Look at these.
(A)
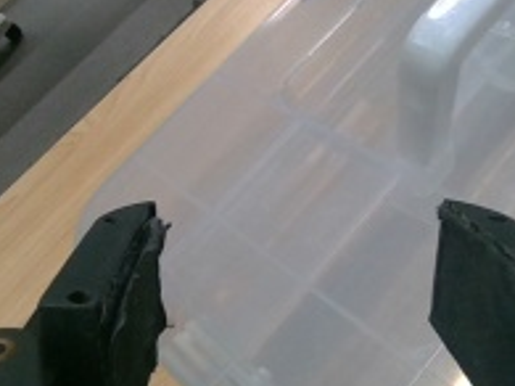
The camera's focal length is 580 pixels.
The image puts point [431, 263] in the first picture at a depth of 34.5 cm.
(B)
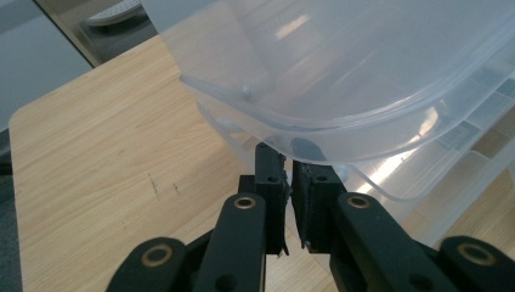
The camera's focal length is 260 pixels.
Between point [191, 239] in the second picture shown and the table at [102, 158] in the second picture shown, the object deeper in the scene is the table at [102, 158] in the second picture shown.
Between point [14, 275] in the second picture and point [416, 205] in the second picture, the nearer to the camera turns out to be point [416, 205] in the second picture.
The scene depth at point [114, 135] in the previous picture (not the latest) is 50.5 cm.
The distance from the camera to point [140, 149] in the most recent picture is 32.5 cm.
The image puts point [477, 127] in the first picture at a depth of 38.9 cm.
